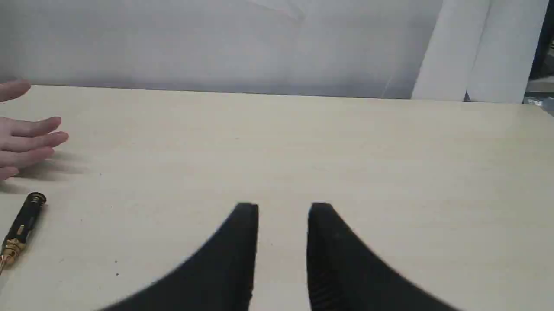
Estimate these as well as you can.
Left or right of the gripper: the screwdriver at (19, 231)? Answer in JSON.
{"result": "left"}

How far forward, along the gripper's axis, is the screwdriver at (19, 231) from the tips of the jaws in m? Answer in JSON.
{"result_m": 0.188}

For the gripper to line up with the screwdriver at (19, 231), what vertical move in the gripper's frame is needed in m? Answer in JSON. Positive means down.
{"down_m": 0.128}

